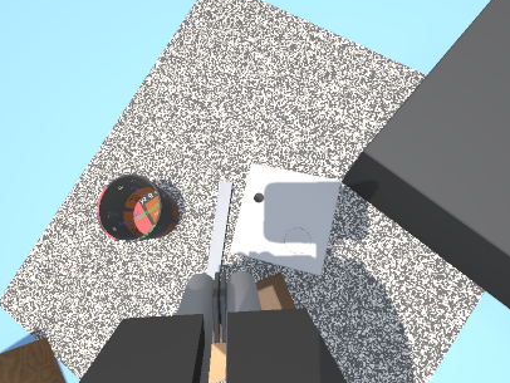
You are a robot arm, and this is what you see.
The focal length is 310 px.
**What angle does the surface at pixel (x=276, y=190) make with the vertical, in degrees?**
90

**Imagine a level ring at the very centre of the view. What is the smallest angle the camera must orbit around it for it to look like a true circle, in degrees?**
13

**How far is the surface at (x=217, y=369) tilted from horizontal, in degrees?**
0

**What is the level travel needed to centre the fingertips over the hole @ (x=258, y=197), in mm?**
58

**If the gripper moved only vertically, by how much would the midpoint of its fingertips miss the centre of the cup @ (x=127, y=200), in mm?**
106

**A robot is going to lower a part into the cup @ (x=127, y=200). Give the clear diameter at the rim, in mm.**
51

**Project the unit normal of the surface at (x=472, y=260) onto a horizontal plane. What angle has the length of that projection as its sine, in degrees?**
90

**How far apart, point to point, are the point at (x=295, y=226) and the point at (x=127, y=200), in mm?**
152

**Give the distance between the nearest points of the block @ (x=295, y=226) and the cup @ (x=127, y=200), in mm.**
58

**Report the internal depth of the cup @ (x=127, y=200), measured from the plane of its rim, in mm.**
45

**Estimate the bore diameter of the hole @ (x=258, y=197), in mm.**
8

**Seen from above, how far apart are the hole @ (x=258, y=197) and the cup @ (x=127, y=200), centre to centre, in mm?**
102

